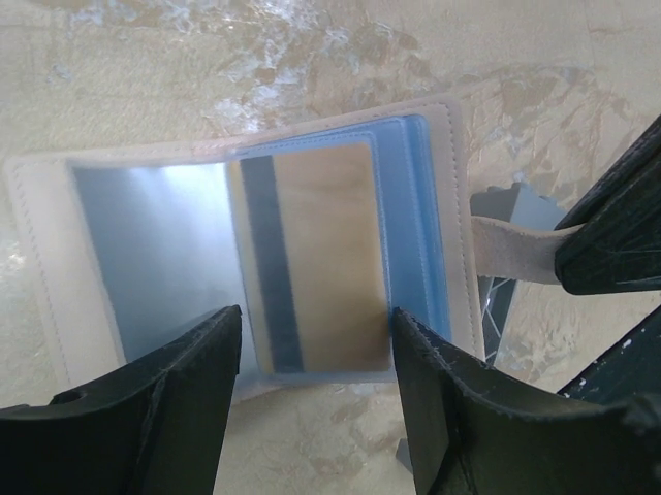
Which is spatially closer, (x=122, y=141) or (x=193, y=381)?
(x=193, y=381)

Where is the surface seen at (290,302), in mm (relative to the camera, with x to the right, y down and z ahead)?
(-17, 19, 151)

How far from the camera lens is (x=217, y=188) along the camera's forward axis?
0.152 m

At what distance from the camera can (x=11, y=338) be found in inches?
5.31

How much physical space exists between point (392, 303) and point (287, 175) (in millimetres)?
59

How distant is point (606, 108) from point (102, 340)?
285 millimetres

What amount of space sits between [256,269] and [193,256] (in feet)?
0.078

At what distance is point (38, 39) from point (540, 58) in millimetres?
228

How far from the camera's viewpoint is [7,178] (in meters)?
0.133

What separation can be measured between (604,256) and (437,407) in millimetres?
56

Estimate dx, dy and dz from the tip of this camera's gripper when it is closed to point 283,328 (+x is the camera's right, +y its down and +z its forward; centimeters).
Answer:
(-1.2, 0.5, 0.5)

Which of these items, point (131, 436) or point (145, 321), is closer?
point (131, 436)

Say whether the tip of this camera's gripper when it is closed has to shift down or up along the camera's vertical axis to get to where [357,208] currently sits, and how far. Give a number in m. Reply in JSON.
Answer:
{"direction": "up", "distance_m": 0.039}

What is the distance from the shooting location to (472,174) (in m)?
0.201

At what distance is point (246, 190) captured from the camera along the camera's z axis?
0.488 ft

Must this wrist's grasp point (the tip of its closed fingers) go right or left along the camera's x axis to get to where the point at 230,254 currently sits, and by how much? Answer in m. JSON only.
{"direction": "left", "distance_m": 0.032}

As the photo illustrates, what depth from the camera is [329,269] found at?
14.6 cm

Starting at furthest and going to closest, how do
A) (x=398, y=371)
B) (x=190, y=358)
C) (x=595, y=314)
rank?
1. (x=595, y=314)
2. (x=398, y=371)
3. (x=190, y=358)

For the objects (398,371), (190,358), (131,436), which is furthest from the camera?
(398,371)

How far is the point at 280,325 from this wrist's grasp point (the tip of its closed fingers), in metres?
0.015

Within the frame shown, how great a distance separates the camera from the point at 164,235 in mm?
146

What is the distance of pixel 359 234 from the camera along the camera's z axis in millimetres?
143

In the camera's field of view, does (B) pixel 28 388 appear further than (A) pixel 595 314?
No

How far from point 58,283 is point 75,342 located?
22 millimetres

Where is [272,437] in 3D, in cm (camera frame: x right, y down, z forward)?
(-2.7, 7.9, 16.9)

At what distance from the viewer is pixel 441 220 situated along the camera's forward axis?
13.8 centimetres

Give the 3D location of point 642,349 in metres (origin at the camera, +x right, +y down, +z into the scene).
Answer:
(0.193, 0.062, 0.252)
